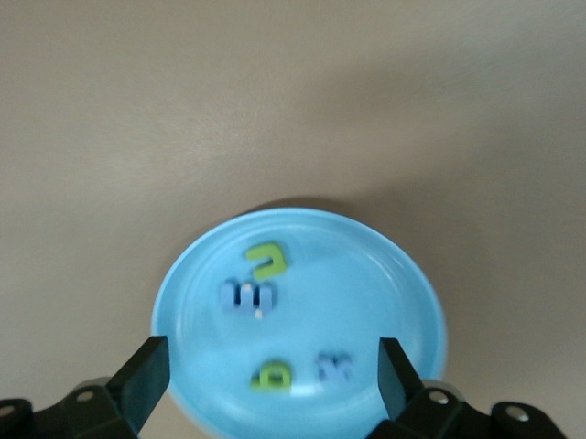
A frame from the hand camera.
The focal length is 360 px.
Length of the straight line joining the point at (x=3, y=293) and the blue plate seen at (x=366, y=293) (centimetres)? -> 28.2 cm
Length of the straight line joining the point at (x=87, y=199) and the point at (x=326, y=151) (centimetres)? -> 17.3 cm
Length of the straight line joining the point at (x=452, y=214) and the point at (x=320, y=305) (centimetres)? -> 11.0 cm
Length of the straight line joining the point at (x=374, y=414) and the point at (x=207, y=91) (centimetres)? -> 26.0 cm
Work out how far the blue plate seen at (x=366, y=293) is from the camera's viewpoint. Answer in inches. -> 9.9 in
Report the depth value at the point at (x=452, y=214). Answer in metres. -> 0.237 m
